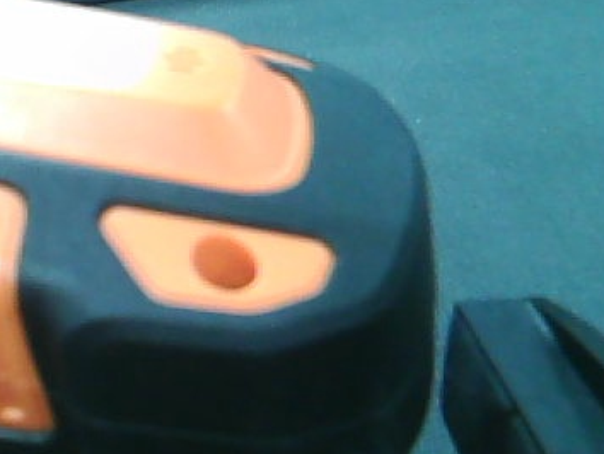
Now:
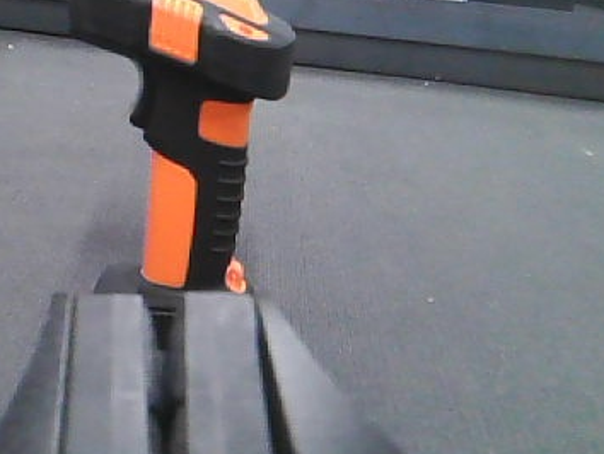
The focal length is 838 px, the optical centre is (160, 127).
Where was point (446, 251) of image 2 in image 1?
out of view
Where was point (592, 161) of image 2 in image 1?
out of view
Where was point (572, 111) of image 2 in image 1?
out of view
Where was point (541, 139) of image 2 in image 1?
out of view
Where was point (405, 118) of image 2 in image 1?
[551, 20]
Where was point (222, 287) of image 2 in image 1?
out of view
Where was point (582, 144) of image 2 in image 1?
out of view
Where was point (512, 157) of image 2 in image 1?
out of view
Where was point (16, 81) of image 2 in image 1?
out of view
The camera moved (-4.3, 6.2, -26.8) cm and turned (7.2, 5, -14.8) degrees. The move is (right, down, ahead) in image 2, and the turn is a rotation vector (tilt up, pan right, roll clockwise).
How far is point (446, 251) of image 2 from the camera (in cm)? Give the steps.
Match in image 1: out of view, so can't triangulate
Depth ≈ 52.8 cm
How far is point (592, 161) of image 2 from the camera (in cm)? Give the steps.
Match in image 1: out of view, so can't triangulate
Depth ≈ 70.8 cm
